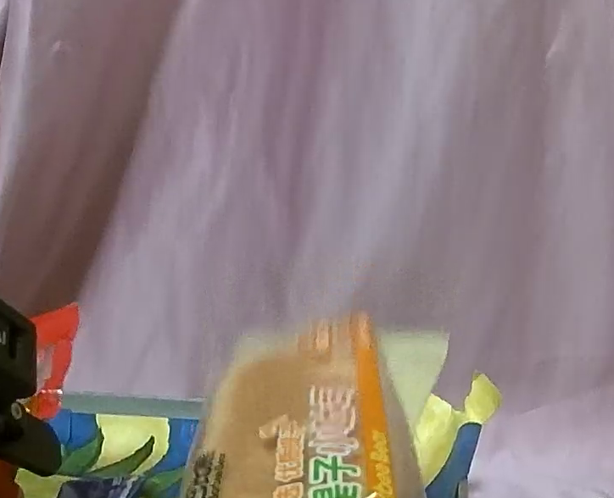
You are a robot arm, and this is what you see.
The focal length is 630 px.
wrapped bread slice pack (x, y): (x=297, y=496)
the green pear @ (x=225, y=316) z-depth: not in the image
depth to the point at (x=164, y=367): 18.1 inches
